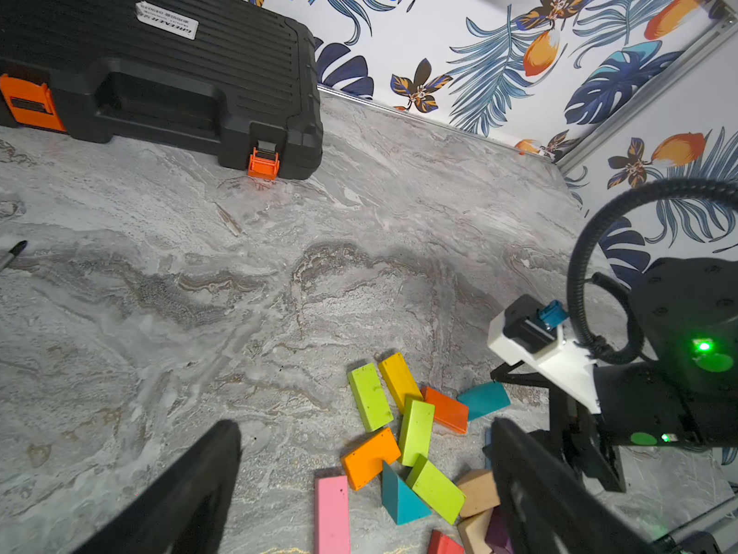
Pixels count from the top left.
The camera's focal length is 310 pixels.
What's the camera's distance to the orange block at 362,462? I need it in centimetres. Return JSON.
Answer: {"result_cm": 31}
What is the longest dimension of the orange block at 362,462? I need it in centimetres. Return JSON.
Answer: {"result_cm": 6}
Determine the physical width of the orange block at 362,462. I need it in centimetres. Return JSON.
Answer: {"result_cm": 3}
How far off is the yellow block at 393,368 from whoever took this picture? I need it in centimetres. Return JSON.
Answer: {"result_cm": 37}
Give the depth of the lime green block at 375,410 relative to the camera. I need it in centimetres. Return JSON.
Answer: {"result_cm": 34}
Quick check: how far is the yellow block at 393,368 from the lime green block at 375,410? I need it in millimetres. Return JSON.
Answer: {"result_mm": 51}
